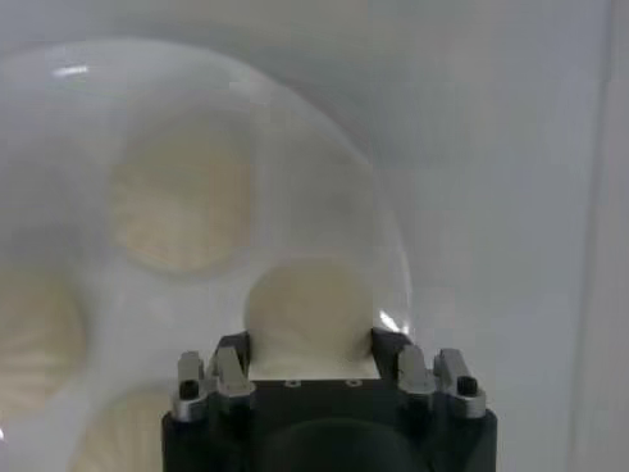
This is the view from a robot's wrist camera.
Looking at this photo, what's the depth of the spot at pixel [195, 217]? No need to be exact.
25 cm
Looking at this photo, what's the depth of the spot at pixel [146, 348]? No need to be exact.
25 cm
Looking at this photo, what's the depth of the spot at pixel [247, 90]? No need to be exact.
24 cm
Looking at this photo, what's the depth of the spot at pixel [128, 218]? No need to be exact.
24 cm
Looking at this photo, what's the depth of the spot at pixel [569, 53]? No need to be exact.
35 cm
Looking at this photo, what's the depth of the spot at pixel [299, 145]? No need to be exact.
26 cm
